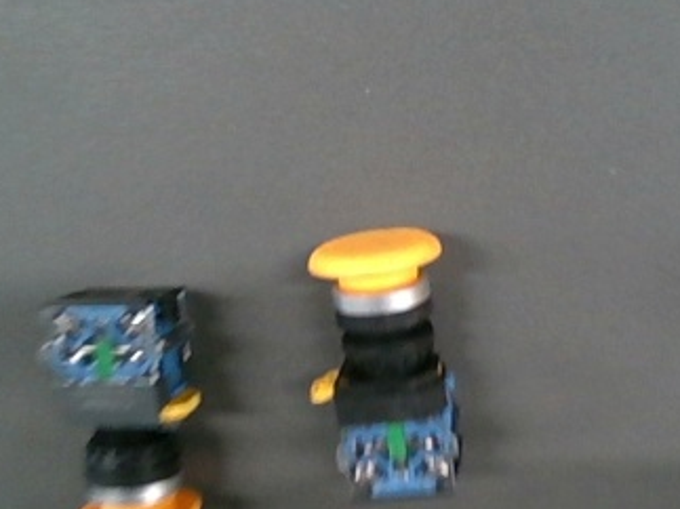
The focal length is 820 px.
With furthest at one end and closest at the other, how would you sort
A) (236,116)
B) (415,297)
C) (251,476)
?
(251,476) > (236,116) > (415,297)

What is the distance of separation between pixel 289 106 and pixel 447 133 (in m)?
0.049

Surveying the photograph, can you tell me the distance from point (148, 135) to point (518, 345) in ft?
0.440

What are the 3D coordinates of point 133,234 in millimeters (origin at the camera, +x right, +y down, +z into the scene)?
(-66, -6, 272)

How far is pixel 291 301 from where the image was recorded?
268mm

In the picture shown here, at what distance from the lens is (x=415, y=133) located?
25.2cm

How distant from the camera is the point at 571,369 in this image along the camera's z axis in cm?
25.7

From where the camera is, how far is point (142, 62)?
0.261 m

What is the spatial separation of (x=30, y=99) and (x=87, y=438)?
4.47 inches

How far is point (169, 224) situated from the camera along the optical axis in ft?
0.885

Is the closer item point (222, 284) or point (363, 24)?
point (363, 24)

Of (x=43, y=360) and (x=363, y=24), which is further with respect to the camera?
(x=43, y=360)

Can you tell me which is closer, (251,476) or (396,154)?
(396,154)

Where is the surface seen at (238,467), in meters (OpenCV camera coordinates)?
(-0.035, 0.074, 0.282)

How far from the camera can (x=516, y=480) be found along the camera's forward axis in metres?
0.267

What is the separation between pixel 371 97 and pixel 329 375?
0.289ft

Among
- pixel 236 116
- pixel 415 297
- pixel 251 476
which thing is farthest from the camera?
pixel 251 476

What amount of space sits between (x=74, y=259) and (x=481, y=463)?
0.150 meters

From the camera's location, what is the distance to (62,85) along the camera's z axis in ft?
0.874

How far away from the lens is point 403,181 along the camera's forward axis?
255 mm

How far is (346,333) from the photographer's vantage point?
24.9 cm

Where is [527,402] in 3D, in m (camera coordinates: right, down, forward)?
(0.062, 0.049, 0.261)

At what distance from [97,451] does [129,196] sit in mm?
81
